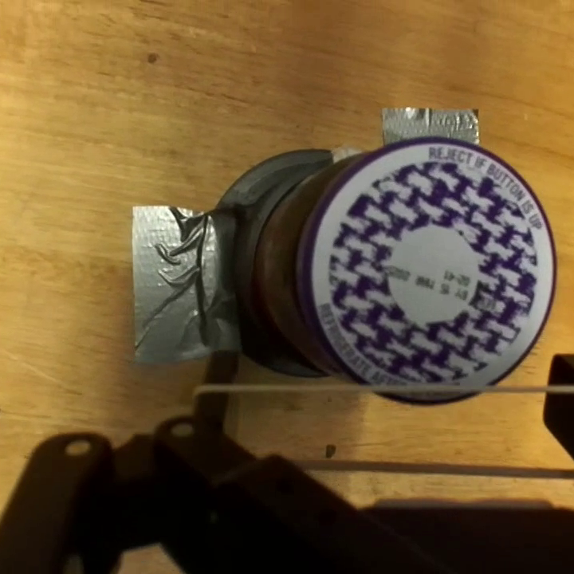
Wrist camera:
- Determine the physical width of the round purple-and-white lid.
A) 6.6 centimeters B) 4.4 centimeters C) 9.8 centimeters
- A
